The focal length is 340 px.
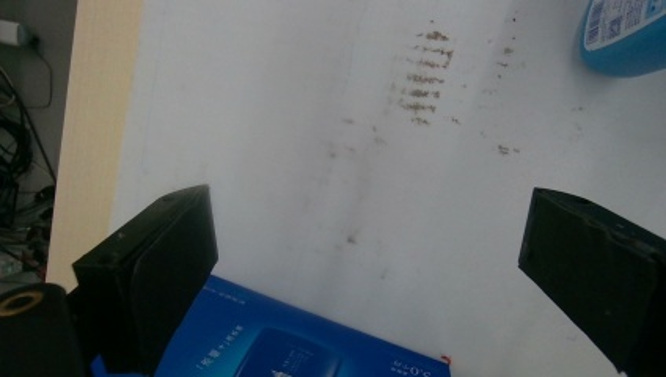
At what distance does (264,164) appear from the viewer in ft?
1.005

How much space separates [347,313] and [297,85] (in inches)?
8.14

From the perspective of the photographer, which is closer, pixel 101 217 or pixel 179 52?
pixel 179 52

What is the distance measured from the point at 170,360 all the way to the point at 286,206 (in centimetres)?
14.5

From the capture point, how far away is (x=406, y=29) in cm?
26.8

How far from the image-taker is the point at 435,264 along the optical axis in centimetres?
28.6

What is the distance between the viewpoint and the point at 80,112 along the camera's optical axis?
35.2cm

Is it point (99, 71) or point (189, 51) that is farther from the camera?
point (99, 71)

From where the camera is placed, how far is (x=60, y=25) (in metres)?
1.058

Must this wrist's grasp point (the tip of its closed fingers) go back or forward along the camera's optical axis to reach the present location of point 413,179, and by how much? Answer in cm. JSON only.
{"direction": "forward", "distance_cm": 16.9}

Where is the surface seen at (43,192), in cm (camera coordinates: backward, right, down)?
(-114.4, -97.9, 1.5)

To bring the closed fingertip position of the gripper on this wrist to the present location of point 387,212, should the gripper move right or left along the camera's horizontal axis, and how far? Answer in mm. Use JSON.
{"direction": "right", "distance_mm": 36}

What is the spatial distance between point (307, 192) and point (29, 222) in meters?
1.341

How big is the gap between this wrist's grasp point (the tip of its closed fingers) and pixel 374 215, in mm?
182

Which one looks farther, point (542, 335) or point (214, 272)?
point (214, 272)

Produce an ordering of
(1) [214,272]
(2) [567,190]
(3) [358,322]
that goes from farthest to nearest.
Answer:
(1) [214,272]
(3) [358,322]
(2) [567,190]

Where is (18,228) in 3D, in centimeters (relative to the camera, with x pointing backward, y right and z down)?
(-117.3, -109.0, 14.1)

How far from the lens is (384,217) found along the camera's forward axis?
0.290m

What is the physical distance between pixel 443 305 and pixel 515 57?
0.207 meters

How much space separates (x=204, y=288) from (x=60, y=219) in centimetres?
21.2

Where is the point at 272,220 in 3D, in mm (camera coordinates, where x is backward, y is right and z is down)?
(-312, -54, 30)

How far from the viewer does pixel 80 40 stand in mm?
341

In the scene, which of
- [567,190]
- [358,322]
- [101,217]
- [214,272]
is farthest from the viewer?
[101,217]

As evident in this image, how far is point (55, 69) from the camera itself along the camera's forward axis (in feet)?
3.547

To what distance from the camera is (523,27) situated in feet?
0.825

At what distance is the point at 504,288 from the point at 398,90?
18.4 centimetres

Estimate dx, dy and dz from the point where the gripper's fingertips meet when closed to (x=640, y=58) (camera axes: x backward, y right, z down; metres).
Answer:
(-0.067, 0.153, -0.075)
